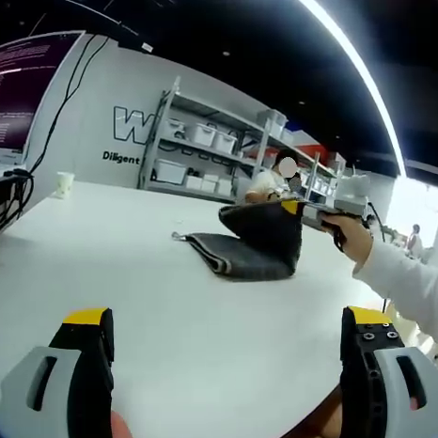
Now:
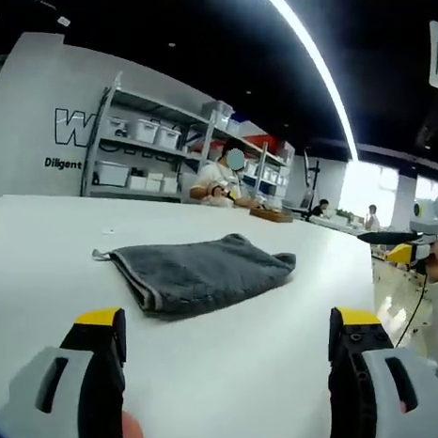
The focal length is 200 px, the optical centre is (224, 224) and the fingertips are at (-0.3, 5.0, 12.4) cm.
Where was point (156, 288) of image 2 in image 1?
[227, 258]
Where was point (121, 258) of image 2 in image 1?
[197, 240]
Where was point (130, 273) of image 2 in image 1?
[205, 250]
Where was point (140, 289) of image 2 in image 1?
[214, 259]
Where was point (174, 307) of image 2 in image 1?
[240, 272]
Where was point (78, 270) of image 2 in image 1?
[157, 247]
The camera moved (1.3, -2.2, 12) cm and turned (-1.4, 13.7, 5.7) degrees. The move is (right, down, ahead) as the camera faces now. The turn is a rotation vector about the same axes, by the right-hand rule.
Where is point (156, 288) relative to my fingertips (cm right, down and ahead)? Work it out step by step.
Match in image 1: (227, 258)
Lens distortion: too large to triangulate
Estimated depth ~ 22.5 cm
Right of the camera ~ -8.4 cm
Down from the camera ~ 7.8 cm
From the fingertips = (right, down, depth) - fingertips = (-8.4, 7.8, 22.5) - (-0.3, 5.0, 12.4) = (-8.1, 2.8, 10.1) cm
Is that point where the fingertips would close? no
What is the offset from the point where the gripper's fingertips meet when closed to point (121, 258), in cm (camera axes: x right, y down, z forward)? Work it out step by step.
Match in image 1: (197, 240)
Lens distortion: too large to triangulate
Estimated depth ~ 29.2 cm
Right of the camera ~ -16.8 cm
Down from the camera ~ 5.6 cm
From the fingertips = (right, down, depth) - fingertips = (-16.8, 5.6, 29.2) - (-0.3, 5.0, 12.4) = (-16.5, 0.6, 16.8) cm
Is that point where the fingertips would close? no
